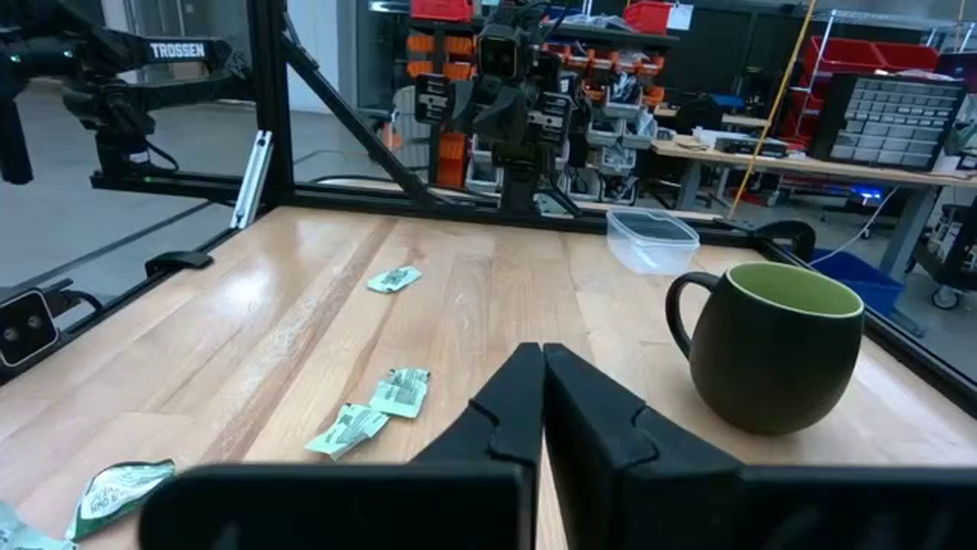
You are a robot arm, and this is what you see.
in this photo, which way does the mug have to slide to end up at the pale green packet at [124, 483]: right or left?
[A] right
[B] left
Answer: B
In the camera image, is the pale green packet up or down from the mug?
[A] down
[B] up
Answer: A
